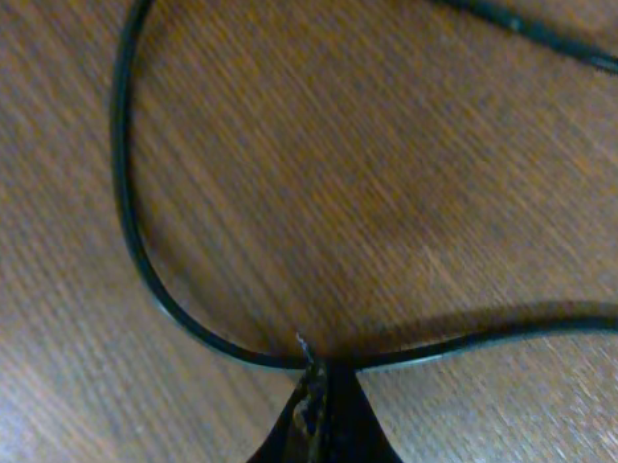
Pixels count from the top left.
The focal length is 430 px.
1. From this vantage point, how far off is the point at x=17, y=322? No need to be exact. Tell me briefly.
About 111 millimeters from the camera.
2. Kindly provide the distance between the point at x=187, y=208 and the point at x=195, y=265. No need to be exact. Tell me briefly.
~13 millimeters
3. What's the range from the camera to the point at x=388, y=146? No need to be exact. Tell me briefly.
Somewhere near 95 millimeters.
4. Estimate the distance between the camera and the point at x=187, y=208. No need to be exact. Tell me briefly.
Approximately 102 millimeters.
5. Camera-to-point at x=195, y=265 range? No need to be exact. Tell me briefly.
The depth is 103 millimeters.
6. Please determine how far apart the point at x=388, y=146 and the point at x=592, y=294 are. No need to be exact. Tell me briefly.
Somewhere around 56 millimeters.
